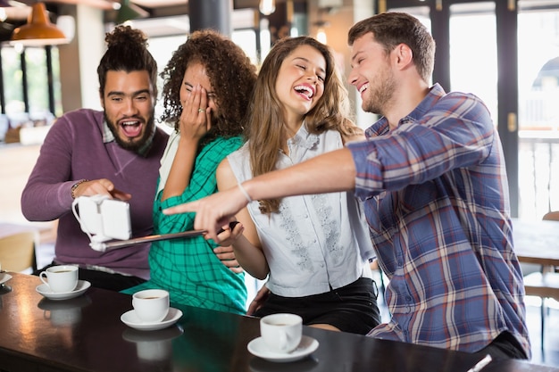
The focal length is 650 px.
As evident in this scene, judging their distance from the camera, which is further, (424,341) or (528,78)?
(528,78)

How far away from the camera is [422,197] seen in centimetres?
178

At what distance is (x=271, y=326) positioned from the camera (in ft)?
4.51

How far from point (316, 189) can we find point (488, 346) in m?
0.68

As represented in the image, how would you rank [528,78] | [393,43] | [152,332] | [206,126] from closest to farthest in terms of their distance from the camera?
[152,332] < [393,43] < [206,126] < [528,78]

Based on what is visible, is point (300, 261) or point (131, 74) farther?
point (131, 74)

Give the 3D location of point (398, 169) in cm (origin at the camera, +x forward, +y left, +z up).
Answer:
(143, -26, 4)

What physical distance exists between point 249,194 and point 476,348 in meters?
0.75

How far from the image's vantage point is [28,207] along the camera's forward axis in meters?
2.56

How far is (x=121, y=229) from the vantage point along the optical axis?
1.52m

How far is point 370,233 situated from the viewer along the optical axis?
204 centimetres

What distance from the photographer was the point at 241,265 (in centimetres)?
228

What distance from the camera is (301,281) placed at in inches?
87.7

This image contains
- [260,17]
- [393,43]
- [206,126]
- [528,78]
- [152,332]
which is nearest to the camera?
[152,332]

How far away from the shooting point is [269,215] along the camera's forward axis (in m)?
2.27

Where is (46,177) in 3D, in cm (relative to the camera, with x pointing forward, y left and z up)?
(261, 93, 3)

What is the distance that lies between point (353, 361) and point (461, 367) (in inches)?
8.8

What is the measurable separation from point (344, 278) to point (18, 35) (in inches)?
218

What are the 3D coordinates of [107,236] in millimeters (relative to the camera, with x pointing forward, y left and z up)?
(1576, 417, -123)

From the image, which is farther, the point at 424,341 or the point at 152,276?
the point at 152,276

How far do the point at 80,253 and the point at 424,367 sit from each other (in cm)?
177

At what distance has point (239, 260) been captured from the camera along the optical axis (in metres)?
2.24

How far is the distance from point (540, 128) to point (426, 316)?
5480 millimetres
